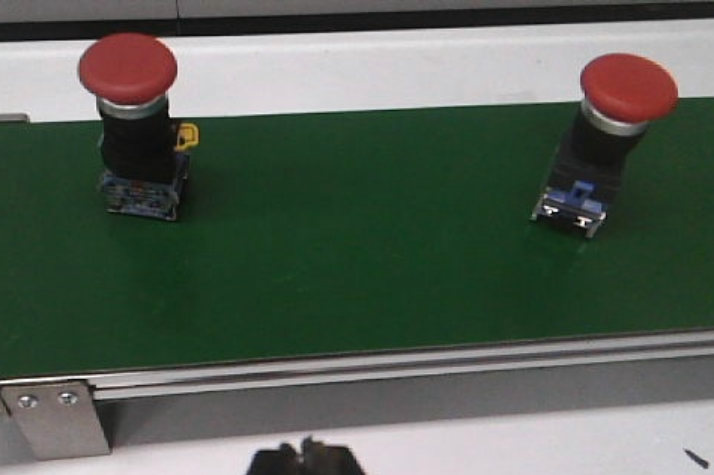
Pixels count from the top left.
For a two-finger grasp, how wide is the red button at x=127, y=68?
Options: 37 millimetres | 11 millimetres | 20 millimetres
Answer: 37 millimetres
